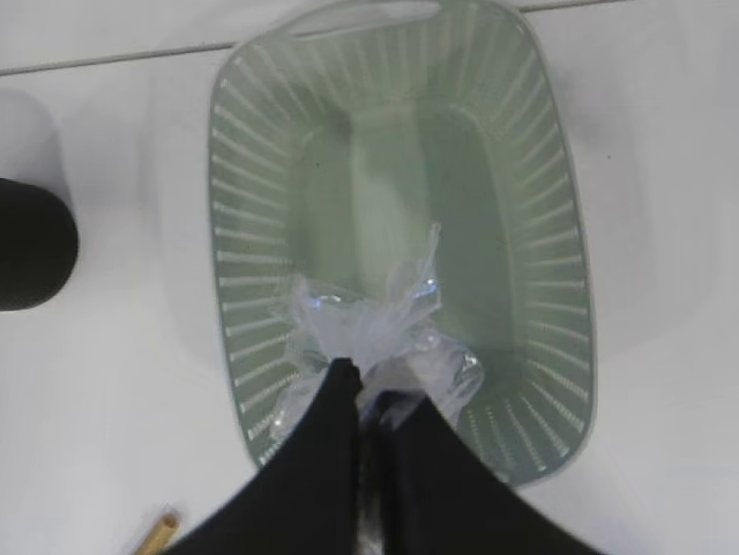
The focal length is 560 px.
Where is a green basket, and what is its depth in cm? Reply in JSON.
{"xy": [371, 121], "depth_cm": 33.1}
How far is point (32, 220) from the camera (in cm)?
31.9
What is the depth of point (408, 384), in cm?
10.3
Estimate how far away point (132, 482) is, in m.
0.34
